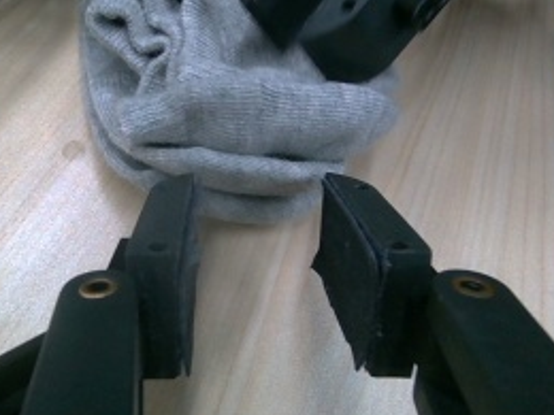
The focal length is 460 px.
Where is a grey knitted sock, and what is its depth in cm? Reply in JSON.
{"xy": [214, 105], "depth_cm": 10.0}
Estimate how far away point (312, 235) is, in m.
0.13
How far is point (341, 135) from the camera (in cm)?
10.6
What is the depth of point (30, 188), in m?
0.12
